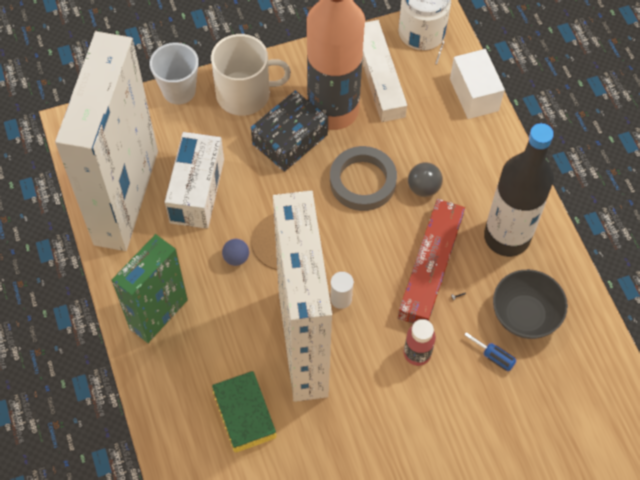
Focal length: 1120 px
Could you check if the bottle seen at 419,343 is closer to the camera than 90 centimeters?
no
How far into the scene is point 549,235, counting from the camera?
about 179 centimeters
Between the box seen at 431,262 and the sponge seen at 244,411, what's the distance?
about 37 centimeters
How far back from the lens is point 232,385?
about 164 centimeters
